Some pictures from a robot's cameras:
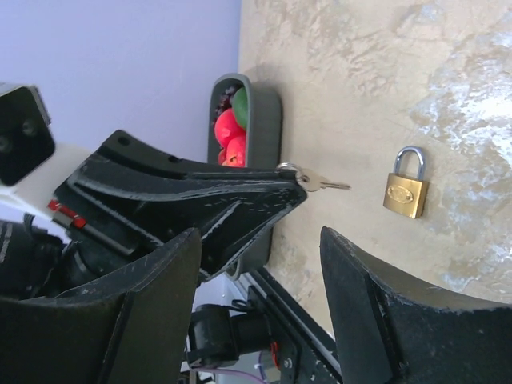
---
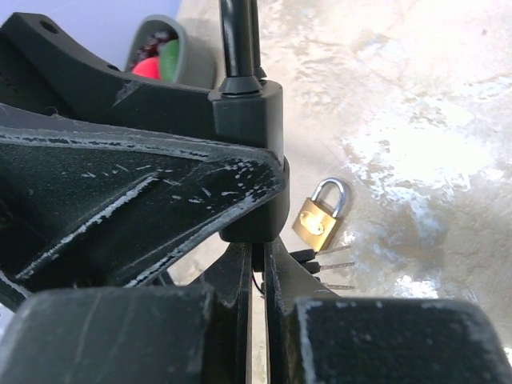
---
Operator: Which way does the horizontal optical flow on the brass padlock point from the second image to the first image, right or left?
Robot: right
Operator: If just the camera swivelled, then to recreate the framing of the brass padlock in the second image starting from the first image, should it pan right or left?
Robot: right
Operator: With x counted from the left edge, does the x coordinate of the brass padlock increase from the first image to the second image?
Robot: no
